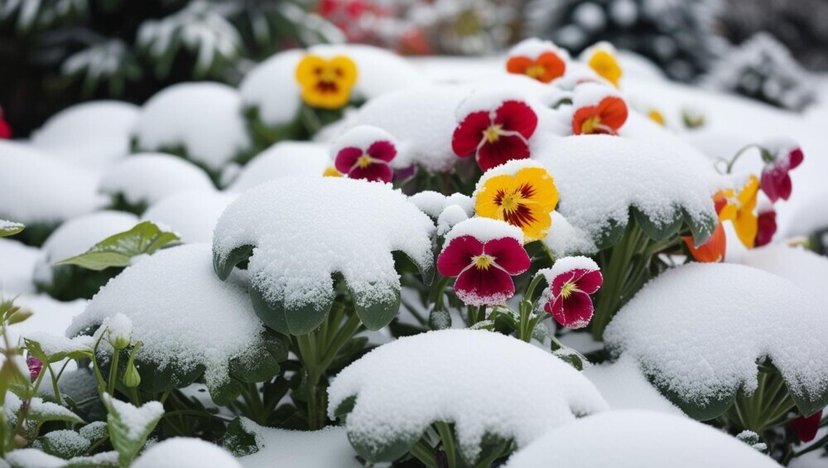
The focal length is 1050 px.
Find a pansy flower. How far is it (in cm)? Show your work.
Pixel: (483, 260)
Edge pixels: (478, 218), (488, 305)
Apparent span = √((488 - 478)² + (305 - 218)²) = 88 px
True span ≈ 5.8 cm
Distance from the camera = focal length × true span / apparent span = 1050 × 5.8 / 88 = 69.2 cm
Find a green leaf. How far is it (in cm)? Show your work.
Pixel: (122, 248)
Edge pixels: (57, 264), (174, 234)
Apparent span = √((174 - 57)² + (264 - 234)²) = 121 px
True span ≈ 9.4 cm
Distance from the camera = focal length × true span / apparent span = 1050 × 9.4 / 121 = 81.6 cm
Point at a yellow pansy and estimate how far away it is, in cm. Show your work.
Pixel: (520, 200)
Edge pixels: (475, 193), (555, 206)
Apparent span = √((555 - 475)² + (206 - 193)²) = 81 px
True span ≈ 5.6 cm
Distance from the camera = focal length × true span / apparent span = 1050 × 5.6 / 81 = 72.6 cm
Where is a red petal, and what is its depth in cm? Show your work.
Pixel: (484, 287)
Edge pixels: (454, 286), (514, 287)
Apparent span = √((514 - 454)² + (287 - 286)²) = 60 px
True span ≈ 4.0 cm
Distance from the camera = focal length × true span / apparent span = 1050 × 4.0 / 60 = 70.0 cm
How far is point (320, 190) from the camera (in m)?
0.747
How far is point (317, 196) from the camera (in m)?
0.739
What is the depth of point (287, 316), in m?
0.667
